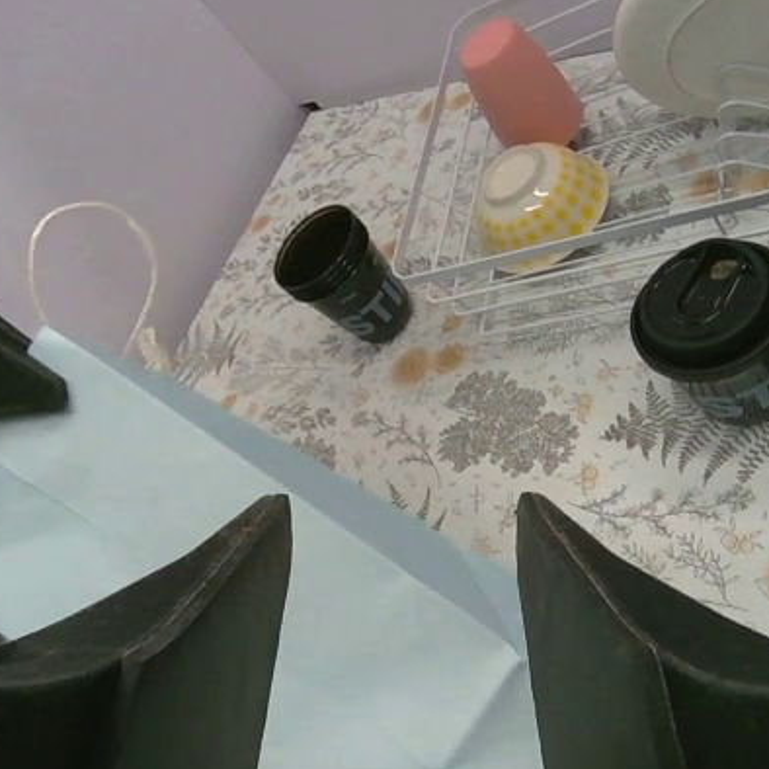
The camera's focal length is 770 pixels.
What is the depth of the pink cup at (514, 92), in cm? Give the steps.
Actual size ≈ 6.9 cm
Endpoints: (485, 114), (554, 63)
Size in the image = √((554 − 485)² + (114 − 63)²) = 86 px
Depth = focal length × actual size ÷ size in the image = 770 × 6.9 ÷ 86 = 61.8 cm
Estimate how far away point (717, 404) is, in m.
0.450
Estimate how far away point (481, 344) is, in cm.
64.7
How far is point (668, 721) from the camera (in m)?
0.062
